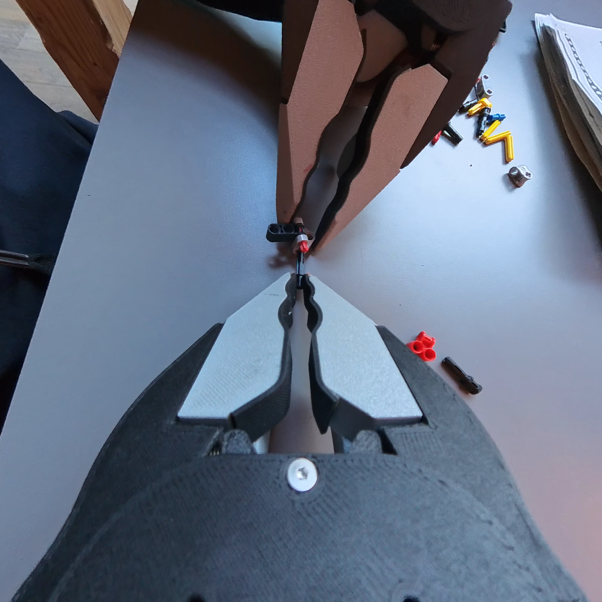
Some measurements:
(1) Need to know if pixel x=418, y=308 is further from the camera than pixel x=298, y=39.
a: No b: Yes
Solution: b
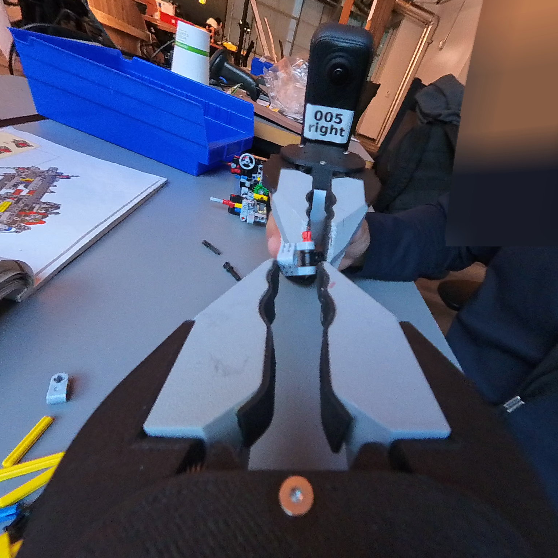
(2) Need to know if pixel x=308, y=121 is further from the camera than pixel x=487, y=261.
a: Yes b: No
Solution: b
